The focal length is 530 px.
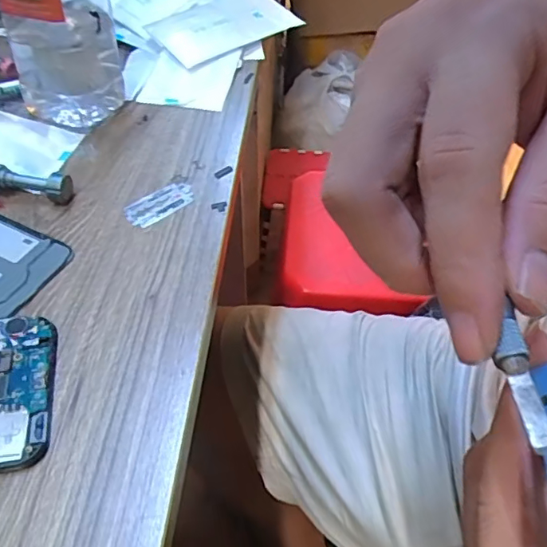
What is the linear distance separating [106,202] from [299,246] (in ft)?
1.387

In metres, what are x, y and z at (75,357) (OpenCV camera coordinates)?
(-0.092, 0.039, 0.245)

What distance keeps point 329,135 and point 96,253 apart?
113.0 cm

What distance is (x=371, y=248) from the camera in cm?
15.8

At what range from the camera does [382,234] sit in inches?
6.13

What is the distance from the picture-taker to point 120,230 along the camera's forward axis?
300 mm

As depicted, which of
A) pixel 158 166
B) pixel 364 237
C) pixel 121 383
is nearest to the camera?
pixel 364 237

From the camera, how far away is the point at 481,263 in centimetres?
13.6

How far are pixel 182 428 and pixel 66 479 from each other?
0.049 m

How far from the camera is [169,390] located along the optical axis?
23.5 cm

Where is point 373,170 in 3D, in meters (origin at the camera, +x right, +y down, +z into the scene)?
(0.029, -0.030, 0.153)

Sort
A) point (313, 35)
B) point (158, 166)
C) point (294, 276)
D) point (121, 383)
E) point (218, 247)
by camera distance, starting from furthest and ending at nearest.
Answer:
1. point (313, 35)
2. point (294, 276)
3. point (158, 166)
4. point (218, 247)
5. point (121, 383)

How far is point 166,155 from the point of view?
0.345 metres

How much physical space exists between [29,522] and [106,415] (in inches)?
1.87

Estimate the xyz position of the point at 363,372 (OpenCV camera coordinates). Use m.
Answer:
(0.074, 0.082, 0.435)

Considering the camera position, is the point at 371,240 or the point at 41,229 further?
the point at 41,229

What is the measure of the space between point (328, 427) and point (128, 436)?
0.749 feet

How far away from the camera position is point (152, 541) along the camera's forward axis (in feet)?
0.643

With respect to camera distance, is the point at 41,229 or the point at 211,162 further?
the point at 211,162

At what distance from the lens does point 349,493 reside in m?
0.388

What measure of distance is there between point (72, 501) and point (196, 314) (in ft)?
0.325

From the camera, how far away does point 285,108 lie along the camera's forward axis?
4.530 feet

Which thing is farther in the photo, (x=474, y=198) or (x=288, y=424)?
(x=288, y=424)
